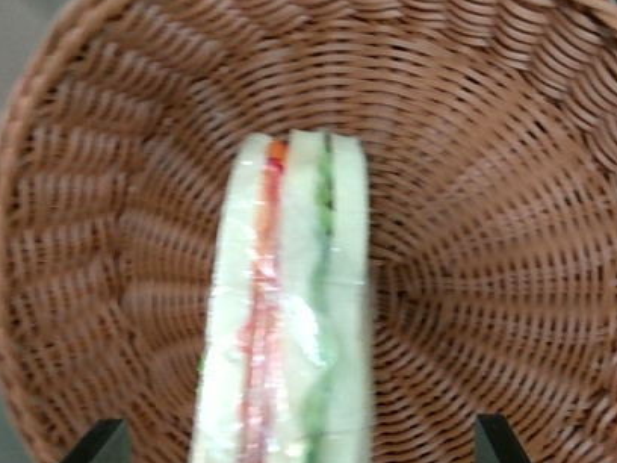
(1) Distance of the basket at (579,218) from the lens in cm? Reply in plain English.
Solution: I'd say 22.4 centimetres.
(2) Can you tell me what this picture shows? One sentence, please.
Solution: A plastic-wrapped sandwich with white bread and red and green fillings sits in a brown woven basket, with the dark tips of a gripper at the bottom edge.
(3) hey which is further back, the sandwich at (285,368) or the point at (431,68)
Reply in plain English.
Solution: The point at (431,68) is the farther one.
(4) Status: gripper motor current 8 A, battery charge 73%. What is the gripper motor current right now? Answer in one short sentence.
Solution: The gripper motor current is 8 A.
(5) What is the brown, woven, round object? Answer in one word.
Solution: Basket
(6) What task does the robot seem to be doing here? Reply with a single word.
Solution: Picking
